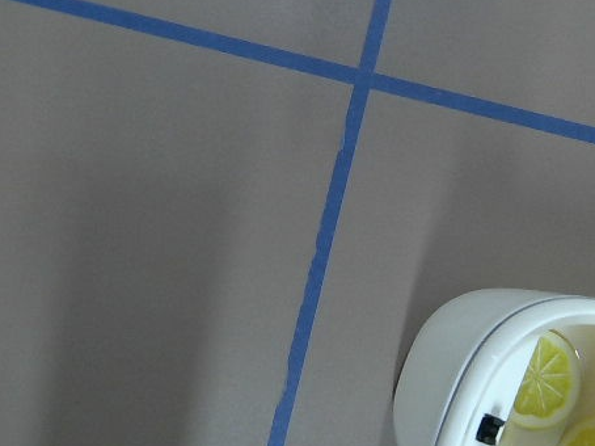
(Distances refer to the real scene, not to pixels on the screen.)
The distance from pixel [186, 144] to pixel [492, 278] is 0.206 m.
The camera sees pixel [492, 278] at a depth of 0.374 m.
Going straight from pixel [75, 213] to pixel [232, 413] covers 0.156 m.
Comparing pixel [105, 285] with pixel [574, 301], the nearer to the camera is pixel [574, 301].
Pixel [278, 274] has a depth from the camera of 0.372 m.
From pixel [574, 301] to pixel [278, 274] it is 0.181 m.
Seen from the camera, pixel [186, 144] lies at a depth of 0.374 m.
